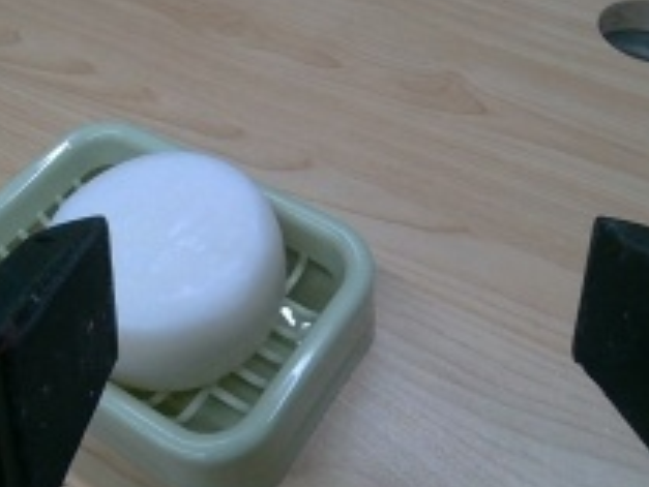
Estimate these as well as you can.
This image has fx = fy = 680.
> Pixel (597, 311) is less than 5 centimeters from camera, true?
no
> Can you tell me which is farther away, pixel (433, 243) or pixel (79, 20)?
pixel (79, 20)
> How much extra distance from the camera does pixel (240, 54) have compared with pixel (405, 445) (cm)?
11.2 centimeters
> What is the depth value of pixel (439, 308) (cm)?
22.3 centimeters
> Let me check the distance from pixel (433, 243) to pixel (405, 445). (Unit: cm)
7.4 centimeters
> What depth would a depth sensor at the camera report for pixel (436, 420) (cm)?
19.9 centimeters
